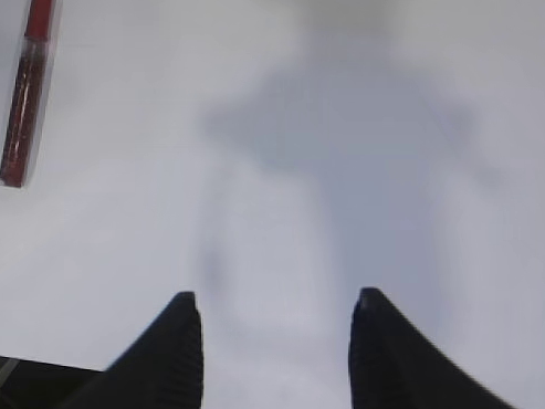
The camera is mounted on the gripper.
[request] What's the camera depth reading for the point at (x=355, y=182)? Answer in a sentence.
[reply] The camera sees the point at (x=355, y=182) at a depth of 351 mm.
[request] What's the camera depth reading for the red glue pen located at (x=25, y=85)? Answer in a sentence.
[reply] The camera sees the red glue pen located at (x=25, y=85) at a depth of 353 mm.
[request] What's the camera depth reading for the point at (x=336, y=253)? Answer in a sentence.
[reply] The camera sees the point at (x=336, y=253) at a depth of 351 mm.
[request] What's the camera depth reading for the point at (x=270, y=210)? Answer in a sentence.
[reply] The camera sees the point at (x=270, y=210) at a depth of 354 mm.
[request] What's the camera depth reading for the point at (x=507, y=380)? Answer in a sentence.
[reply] The camera sees the point at (x=507, y=380) at a depth of 345 mm.
